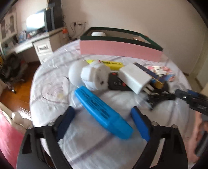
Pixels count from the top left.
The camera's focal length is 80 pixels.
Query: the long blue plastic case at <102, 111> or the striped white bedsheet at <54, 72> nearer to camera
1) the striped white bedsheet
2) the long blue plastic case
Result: 2)
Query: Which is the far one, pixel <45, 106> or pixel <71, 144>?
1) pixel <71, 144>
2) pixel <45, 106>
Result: 2)
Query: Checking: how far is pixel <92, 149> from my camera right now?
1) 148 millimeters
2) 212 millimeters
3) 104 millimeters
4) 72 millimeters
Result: 4)
